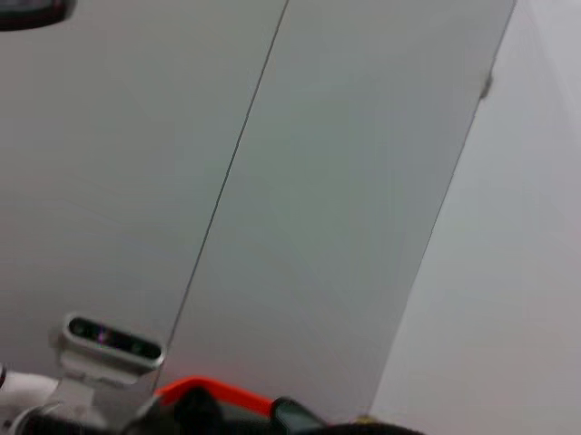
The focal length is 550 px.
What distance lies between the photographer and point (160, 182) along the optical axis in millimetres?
791

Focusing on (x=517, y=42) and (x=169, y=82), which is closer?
(x=169, y=82)

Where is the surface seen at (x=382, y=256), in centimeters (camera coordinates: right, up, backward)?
(14.9, -6.3, -94.9)

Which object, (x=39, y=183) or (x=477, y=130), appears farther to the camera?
(x=477, y=130)

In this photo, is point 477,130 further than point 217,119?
Yes

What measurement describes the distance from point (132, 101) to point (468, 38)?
594 mm

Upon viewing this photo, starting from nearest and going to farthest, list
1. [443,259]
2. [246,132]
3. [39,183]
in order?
[39,183]
[246,132]
[443,259]

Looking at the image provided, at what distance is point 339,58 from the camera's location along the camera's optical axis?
2.898ft

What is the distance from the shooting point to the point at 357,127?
907 mm

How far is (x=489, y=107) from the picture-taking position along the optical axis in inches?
38.17

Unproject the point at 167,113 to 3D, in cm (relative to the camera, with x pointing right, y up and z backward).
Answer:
(-18.4, 15.1, -78.6)

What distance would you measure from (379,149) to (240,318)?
36.2 cm

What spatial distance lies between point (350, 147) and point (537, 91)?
0.30 metres

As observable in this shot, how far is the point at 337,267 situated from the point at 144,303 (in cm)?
31.3

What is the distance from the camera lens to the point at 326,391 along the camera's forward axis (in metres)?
0.93

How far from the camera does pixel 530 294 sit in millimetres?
775

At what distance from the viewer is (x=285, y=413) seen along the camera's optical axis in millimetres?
829

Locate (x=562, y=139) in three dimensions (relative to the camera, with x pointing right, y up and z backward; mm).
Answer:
(384, 117, -802)

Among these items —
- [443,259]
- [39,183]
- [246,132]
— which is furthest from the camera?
[443,259]

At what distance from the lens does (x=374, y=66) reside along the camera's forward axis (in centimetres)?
91.0

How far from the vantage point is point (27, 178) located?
0.72 metres

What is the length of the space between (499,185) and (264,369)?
1.573 feet

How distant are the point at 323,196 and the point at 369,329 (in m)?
0.25
